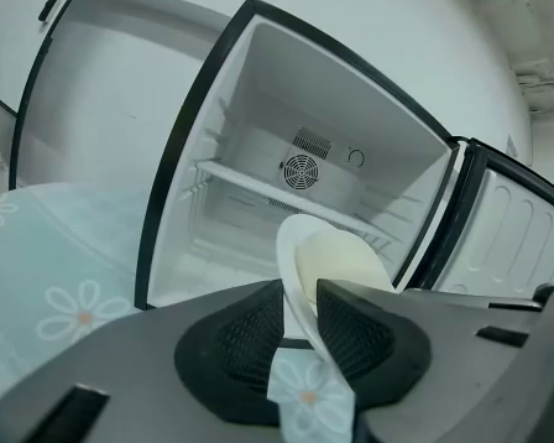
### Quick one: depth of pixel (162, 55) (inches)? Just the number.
22.2

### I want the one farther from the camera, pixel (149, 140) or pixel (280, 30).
pixel (149, 140)

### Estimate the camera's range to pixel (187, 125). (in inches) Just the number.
7.1

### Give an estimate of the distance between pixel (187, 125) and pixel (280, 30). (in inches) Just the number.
6.2

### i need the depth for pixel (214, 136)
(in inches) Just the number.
9.9

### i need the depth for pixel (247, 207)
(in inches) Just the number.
17.1

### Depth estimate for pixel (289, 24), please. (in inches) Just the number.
5.7

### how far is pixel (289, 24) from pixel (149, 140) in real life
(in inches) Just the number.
31.2

